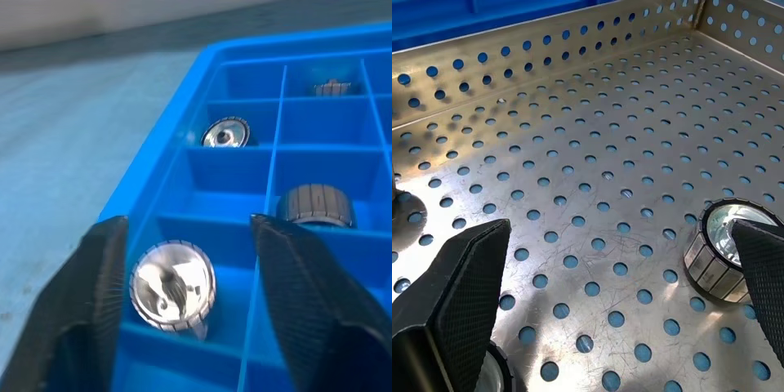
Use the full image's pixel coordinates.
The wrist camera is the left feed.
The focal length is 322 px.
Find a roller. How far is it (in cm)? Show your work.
Location: (171, 286)
Endpoints: (163, 330), (183, 241)
Size in the image = √((183 − 163)² + (330 − 241)²) = 91 px
True size ≈ 3.9 cm
Distance from the camera = focal length × true size / size in the image = 322 × 3.9 / 91 = 13.8 cm
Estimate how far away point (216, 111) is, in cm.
23.3
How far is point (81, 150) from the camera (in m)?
0.317
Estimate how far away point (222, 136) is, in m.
0.216
